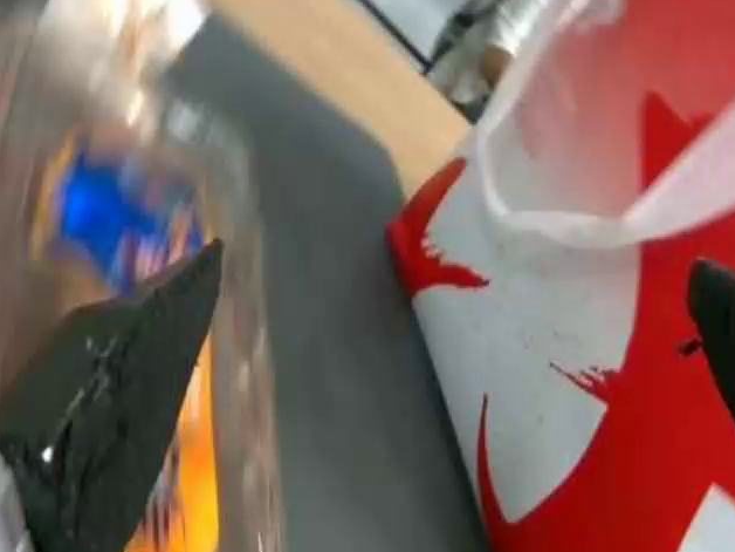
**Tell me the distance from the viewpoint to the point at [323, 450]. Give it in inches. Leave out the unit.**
10.8

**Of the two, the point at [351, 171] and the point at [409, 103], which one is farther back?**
point at [409, 103]

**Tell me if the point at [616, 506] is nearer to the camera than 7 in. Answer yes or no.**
No

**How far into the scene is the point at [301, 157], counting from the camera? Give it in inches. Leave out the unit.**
16.8

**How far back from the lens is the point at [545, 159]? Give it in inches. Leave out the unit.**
10.7

